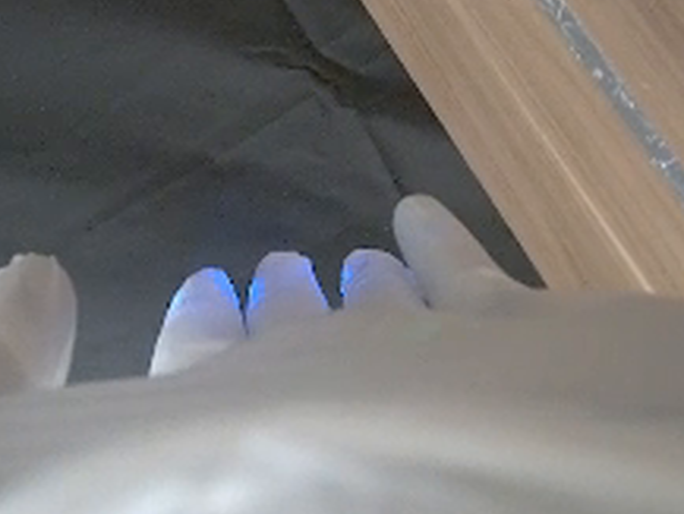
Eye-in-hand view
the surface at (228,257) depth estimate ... 585mm
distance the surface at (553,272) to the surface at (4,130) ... 467mm
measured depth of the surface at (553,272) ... 455mm
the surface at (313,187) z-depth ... 592mm
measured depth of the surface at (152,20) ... 604mm
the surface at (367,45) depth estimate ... 591mm
